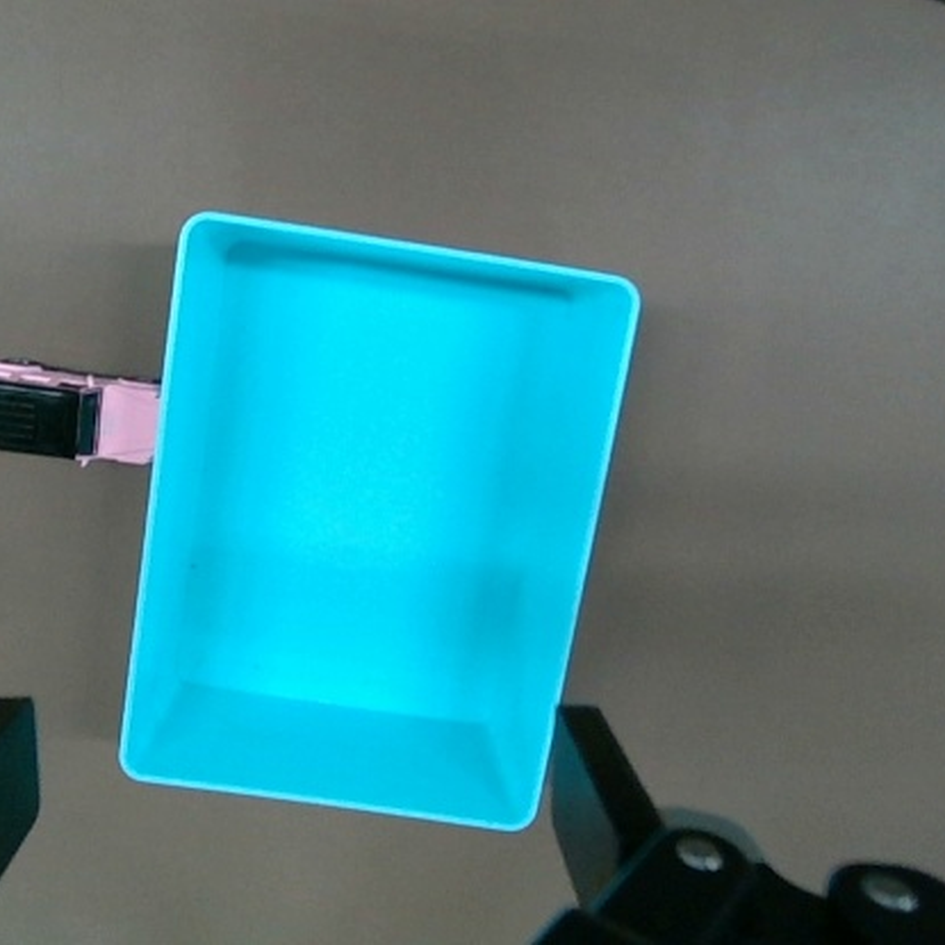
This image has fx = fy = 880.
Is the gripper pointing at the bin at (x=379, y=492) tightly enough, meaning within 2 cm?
no

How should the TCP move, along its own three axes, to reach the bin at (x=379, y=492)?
right 2.7 cm, then down 4.7 cm, then forward 40.9 cm

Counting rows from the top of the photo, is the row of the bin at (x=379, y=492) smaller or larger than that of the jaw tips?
smaller

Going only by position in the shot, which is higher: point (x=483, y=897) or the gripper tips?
the gripper tips

